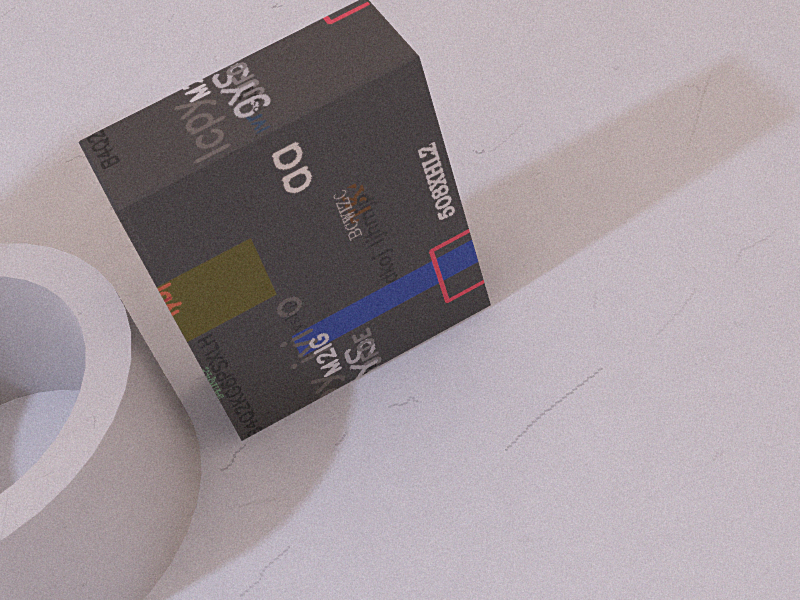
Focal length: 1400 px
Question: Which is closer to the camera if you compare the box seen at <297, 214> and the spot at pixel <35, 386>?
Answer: box seen at <297, 214>

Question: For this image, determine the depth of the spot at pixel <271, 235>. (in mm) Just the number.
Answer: 319

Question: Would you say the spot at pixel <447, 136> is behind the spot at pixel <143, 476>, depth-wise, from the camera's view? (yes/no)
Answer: yes

